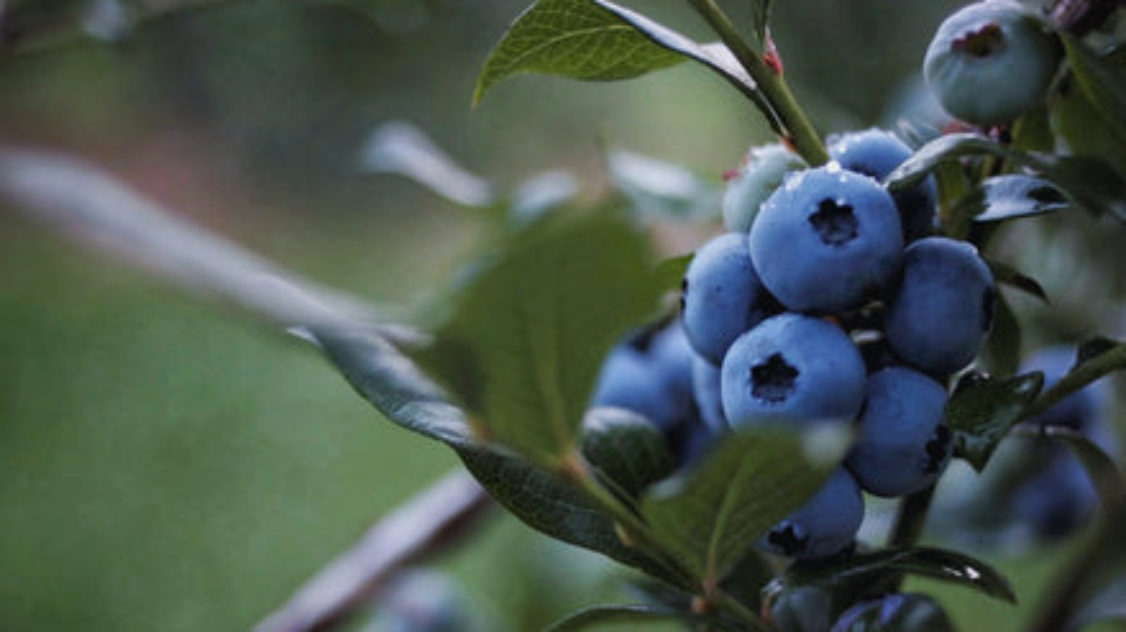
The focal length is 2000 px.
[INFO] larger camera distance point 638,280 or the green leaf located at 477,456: green leaf located at 477,456
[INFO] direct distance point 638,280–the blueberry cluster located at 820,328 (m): 0.03
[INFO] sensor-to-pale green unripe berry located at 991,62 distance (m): 0.21
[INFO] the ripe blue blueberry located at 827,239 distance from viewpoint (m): 0.20
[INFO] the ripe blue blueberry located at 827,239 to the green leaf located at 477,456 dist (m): 0.04
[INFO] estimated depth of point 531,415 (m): 0.19
